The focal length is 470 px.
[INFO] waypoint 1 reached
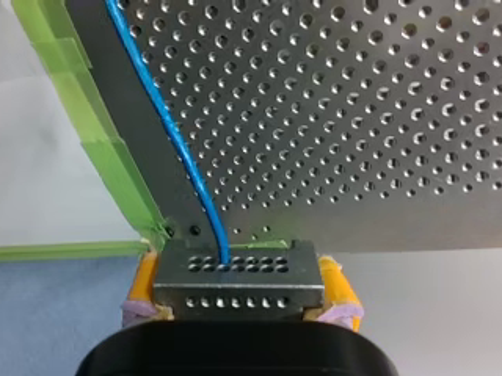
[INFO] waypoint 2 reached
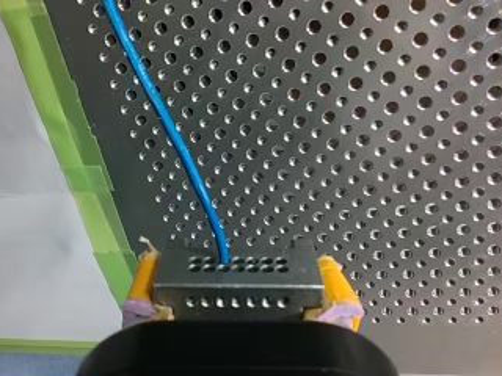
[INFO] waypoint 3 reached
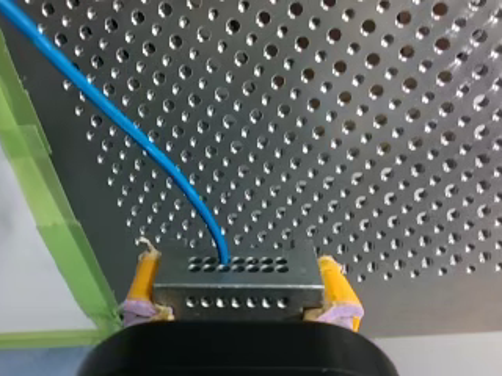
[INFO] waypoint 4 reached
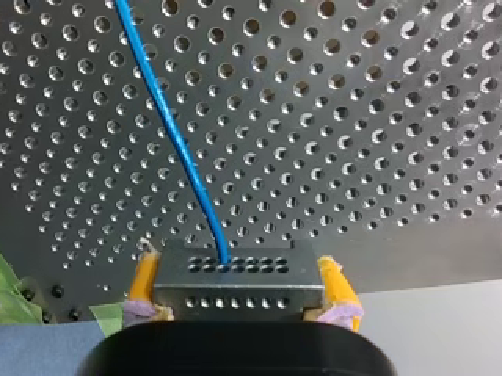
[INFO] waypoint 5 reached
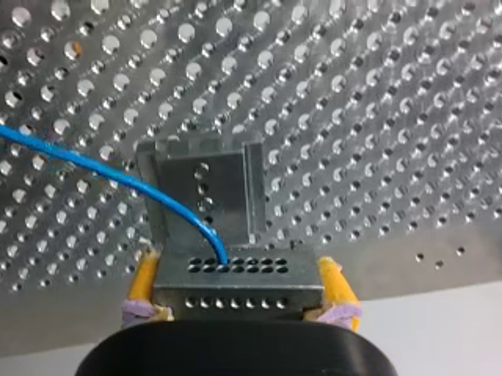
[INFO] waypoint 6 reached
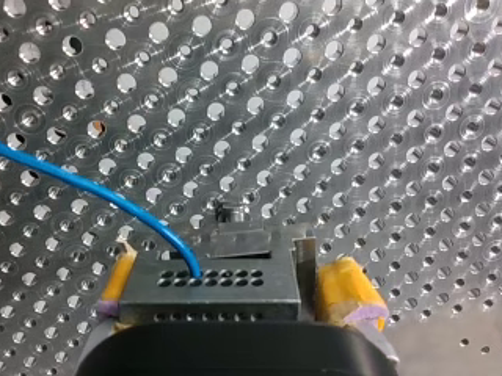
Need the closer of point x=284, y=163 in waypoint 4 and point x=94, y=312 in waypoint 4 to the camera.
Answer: point x=284, y=163 in waypoint 4
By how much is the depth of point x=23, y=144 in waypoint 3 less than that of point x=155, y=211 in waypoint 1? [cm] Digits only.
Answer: 8.5
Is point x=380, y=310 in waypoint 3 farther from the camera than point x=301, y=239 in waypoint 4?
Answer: Yes.
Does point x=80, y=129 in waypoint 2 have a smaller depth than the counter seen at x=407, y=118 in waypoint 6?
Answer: No.
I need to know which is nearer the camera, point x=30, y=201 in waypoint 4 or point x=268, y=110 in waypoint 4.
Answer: point x=268, y=110 in waypoint 4
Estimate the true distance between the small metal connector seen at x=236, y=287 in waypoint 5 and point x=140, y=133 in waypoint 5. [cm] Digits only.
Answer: 17.9
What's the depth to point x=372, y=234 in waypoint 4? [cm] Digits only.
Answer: 33.7
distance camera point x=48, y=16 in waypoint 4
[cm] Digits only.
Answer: 26.1
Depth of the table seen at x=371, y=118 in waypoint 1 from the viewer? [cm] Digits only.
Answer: 34.5
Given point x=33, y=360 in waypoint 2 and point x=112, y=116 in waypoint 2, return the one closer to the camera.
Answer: point x=112, y=116 in waypoint 2
